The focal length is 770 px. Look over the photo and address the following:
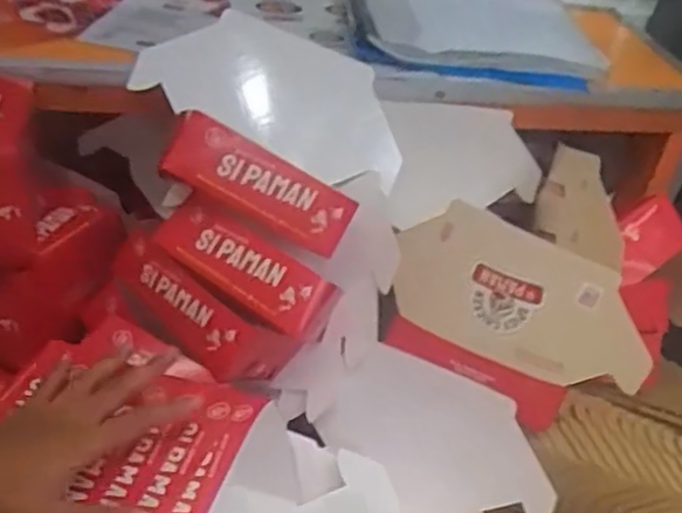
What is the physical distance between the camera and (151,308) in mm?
737

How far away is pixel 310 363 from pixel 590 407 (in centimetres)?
29.2

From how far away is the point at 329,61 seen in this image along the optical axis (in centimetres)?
80.6

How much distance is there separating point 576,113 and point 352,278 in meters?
0.344

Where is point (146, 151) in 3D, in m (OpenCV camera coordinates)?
(-0.235, -0.127, 0.927)

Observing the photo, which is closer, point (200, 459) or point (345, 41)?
point (200, 459)

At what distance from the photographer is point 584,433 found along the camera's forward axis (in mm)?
775

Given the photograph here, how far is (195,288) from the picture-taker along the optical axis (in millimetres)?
714

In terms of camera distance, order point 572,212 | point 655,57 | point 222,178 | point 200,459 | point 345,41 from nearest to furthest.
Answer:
point 200,459 → point 222,178 → point 572,212 → point 345,41 → point 655,57

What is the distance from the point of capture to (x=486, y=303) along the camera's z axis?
2.315 feet

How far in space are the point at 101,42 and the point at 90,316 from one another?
34.5 centimetres

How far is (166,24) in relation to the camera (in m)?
0.909

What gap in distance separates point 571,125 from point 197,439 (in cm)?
57.8

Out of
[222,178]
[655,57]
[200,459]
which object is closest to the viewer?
[200,459]

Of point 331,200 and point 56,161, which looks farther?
point 56,161

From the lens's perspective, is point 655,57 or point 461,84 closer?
point 461,84

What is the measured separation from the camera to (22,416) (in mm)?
524

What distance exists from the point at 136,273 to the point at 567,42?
71.3 cm

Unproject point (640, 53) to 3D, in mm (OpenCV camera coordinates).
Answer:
(403, -273, 1040)

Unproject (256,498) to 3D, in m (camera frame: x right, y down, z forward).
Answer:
(-0.071, 0.203, 0.641)

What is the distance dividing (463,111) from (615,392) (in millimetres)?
343

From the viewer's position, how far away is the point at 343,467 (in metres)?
0.641

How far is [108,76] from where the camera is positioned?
0.804 meters
